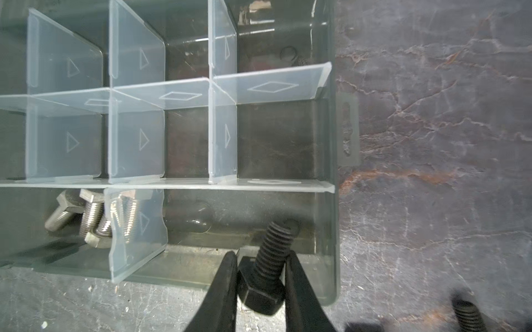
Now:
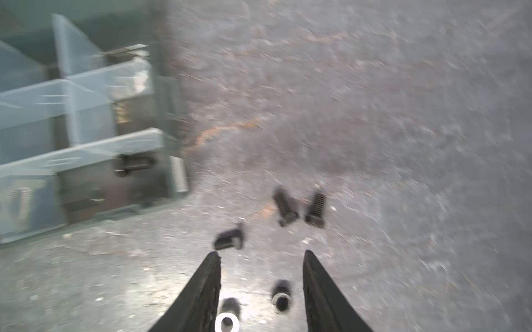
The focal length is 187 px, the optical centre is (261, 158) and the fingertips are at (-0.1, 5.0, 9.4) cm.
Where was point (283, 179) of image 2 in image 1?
[473, 281]
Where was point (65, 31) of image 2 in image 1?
[216, 1]
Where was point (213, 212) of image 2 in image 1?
[349, 291]
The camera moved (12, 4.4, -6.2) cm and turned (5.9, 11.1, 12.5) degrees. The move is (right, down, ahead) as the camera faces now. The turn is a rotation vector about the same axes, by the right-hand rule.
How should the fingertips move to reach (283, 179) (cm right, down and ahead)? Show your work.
Same point in image 1: (473, 281)
Lens distortion: small
With the camera's turn undone = (473, 281) rotated by (-5.9, -11.1, -12.5) degrees = (432, 244)
Shift in x = 432 - 283 = 149 px
Pixels from centre = 432 - 261 = 171 px
Depth = (focal length * move right - pixels from centre * move ahead) / shift = (187 * 12 - 171 * (-6.2)) / 149 = (2244 - (-1060.2)) / 149 = 3304.2 / 149 = 22.2 cm
Right of the camera: about 2.6 cm
Down from the camera: about 2.3 cm
From the fingertips = (right, down, depth) - fingertips = (2.6, 2.3, 22.2) - (-0.1, 5.0, 9.4) = (2.7, -2.7, 12.8) cm
Would the fingertips close on that exact spot? no
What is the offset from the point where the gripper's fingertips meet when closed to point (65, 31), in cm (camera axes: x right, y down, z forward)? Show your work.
Same point in image 1: (216, 1)
Lens distortion: small
With the camera's turn undone = (216, 1) rotated by (-5.9, -11.1, -12.5) degrees = (149, 37)
Shift in x = 149 - 65 = 84 px
Pixels from centre = 149 - 261 = -112 px
Depth = (focal length * move right - pixels from centre * move ahead) / shift = (187 * 12 - (-112) * (-6.2)) / 84 = (2244 - 694.4) / 84 = 1549.6 / 84 = 18.4 cm
Right of the camera: about -19.4 cm
Down from the camera: about -11.8 cm
From the fingertips = (right, down, depth) - fingertips = (-19.4, -11.8, 18.4) - (-0.1, 5.0, 9.4) = (-19.3, -16.8, 9.0) cm
Would the fingertips close on that exact spot? no
